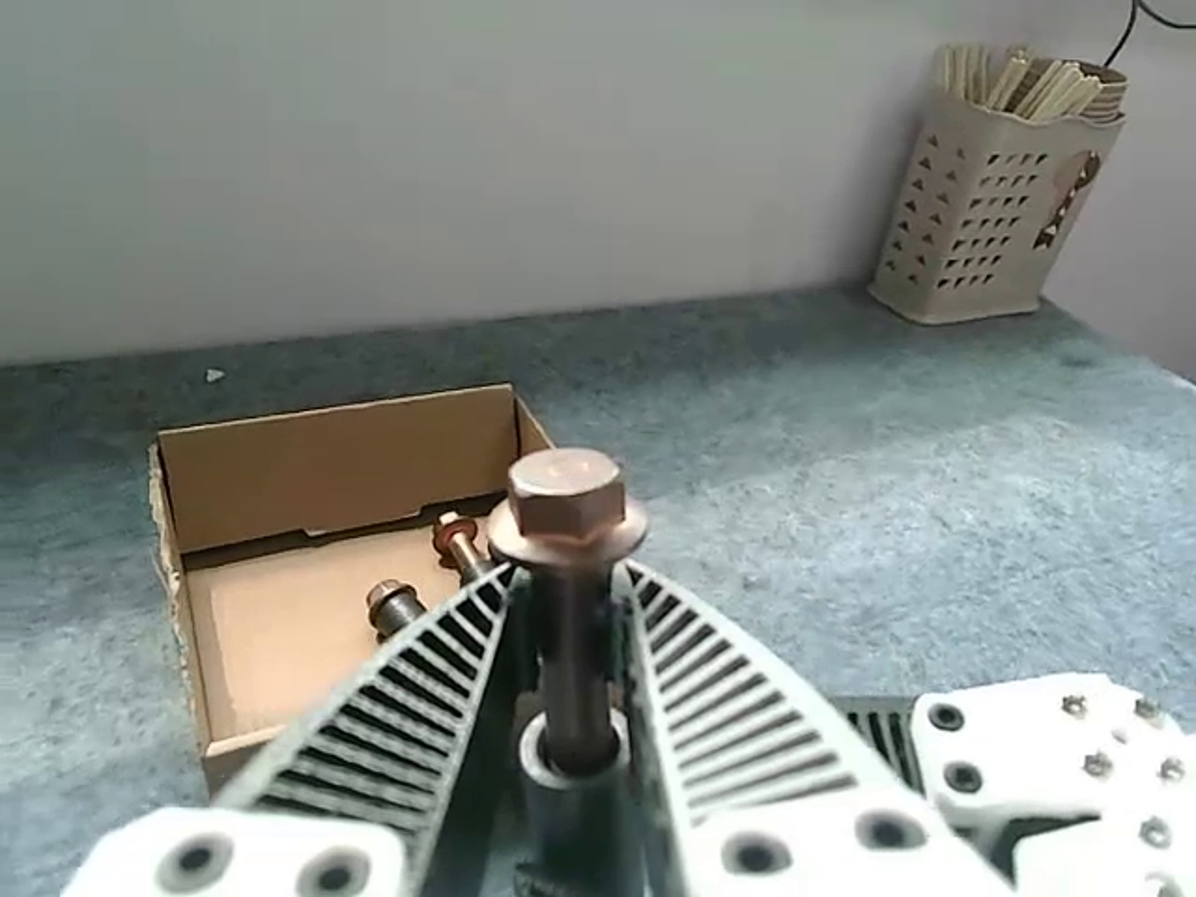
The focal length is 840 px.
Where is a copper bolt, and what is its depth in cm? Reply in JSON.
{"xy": [567, 509], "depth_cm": 11.5}
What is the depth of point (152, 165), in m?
0.417
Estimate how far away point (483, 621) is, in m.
0.116
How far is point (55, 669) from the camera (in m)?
0.299
